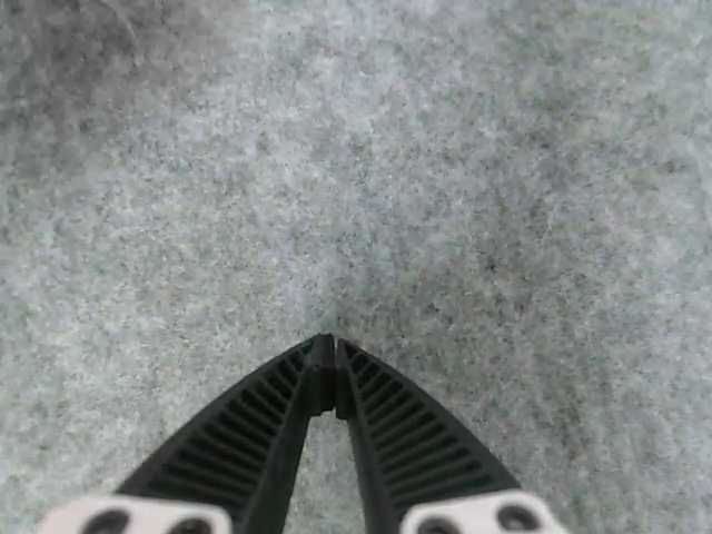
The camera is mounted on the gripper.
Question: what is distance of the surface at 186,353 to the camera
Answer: 0.138 meters

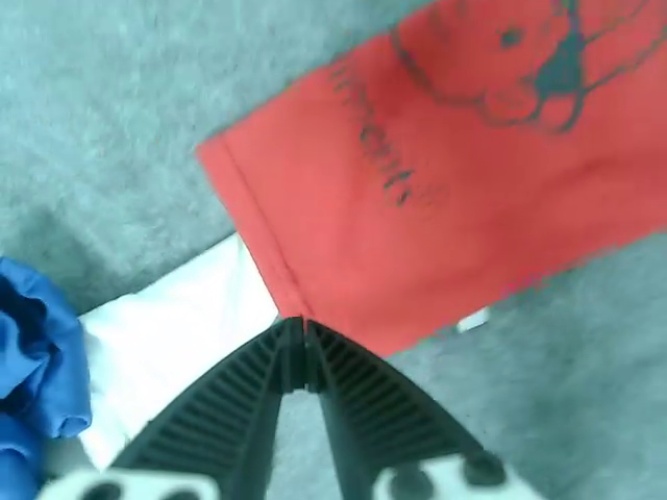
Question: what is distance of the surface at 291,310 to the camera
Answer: 0.262 meters

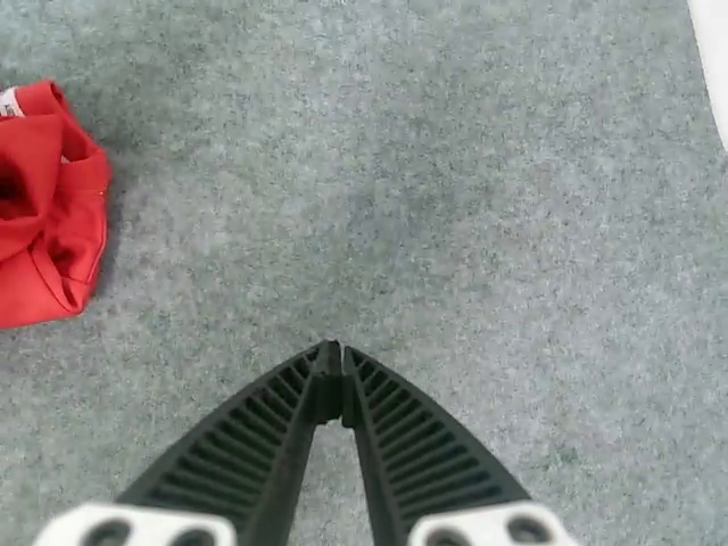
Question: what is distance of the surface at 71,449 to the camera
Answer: 0.278 meters

